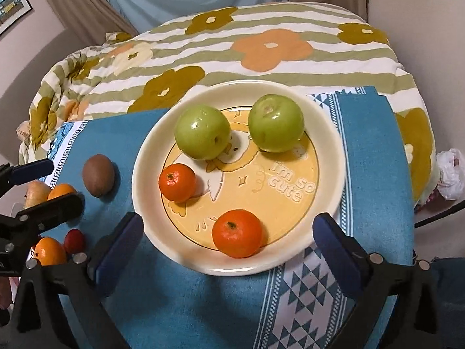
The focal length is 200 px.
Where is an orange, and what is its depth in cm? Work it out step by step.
Position in the image: (237, 233)
Endpoints: (211, 233), (263, 233)
Size in pixels = 263 - 211 = 52 px
Actual size ~ 3.9 cm
Distance = focal length * actual size / size in pixels = 200 * 3.9 / 52 = 15.0 cm
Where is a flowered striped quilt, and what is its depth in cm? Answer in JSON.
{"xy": [314, 49], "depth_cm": 56.8}
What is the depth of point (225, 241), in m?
0.139
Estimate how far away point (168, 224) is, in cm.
17.6
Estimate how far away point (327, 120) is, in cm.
16.8
